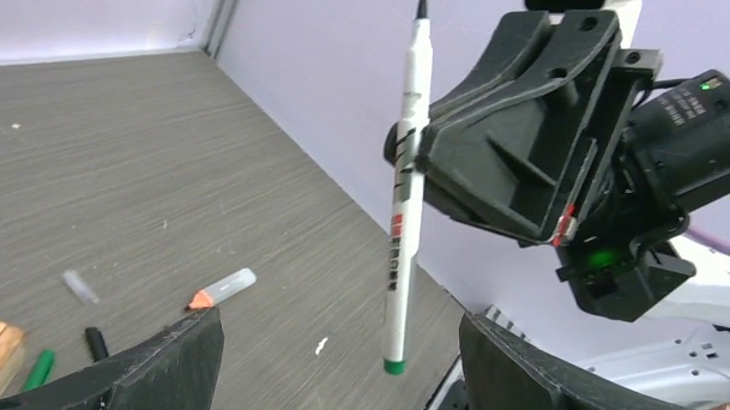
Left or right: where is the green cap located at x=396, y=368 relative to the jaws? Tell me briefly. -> Relative to my fingers, the green cap located at x=396, y=368 is on my right.
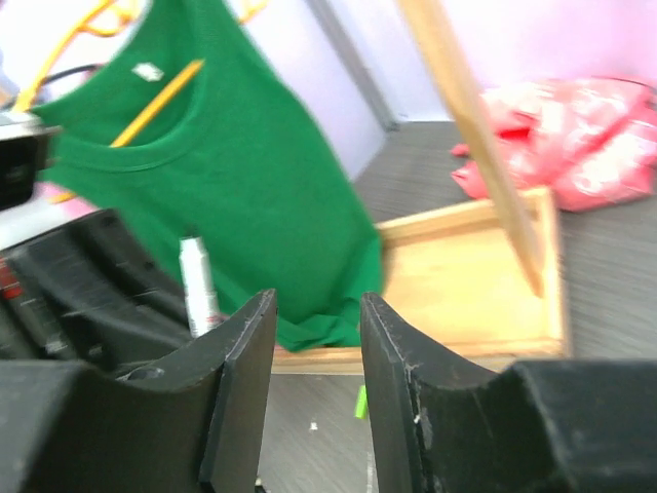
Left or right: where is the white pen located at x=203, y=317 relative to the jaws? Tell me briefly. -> Relative to my fingers, the white pen located at x=203, y=317 is on my left.
